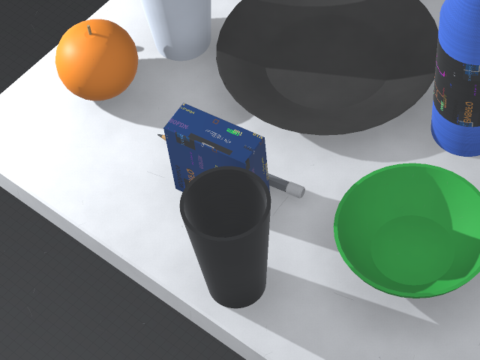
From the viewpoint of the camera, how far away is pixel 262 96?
3.505 feet

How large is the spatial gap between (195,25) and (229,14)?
4.9cm

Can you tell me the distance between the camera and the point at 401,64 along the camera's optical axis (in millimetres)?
1082

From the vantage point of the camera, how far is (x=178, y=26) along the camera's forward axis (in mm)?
1072

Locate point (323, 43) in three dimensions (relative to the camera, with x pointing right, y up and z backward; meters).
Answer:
(0.076, 0.123, -1.109)

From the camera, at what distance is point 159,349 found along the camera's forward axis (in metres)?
1.641

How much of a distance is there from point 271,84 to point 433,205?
192mm

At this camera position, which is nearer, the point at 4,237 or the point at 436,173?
the point at 436,173

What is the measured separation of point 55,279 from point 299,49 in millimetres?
733

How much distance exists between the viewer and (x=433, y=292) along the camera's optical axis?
0.912m

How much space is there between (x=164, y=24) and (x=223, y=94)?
0.080m

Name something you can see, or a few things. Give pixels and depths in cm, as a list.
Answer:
- cup (226, 215): 93.9 cm
- bowl (410, 230): 98.3 cm

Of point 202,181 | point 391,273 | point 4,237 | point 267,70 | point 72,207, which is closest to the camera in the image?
point 202,181

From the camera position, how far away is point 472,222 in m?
0.967

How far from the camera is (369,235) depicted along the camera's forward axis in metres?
0.981

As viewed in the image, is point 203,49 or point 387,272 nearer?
point 387,272

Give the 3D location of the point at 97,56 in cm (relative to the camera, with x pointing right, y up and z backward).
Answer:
(-12.1, 10.5, -104.3)

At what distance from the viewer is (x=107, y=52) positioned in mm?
1045
